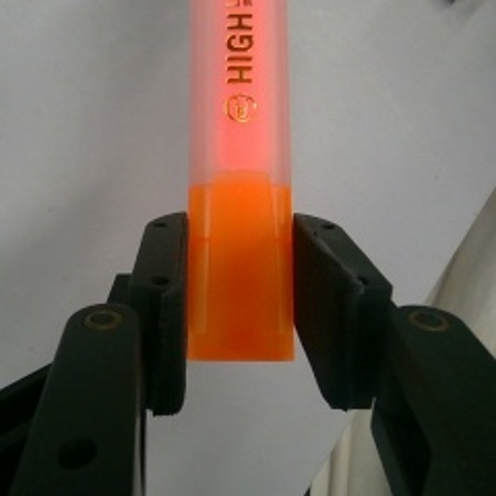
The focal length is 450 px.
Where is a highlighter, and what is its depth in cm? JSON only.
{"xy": [240, 156], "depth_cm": 9.1}
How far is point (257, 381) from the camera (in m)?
0.164
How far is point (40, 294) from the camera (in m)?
0.139
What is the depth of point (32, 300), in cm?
13.8
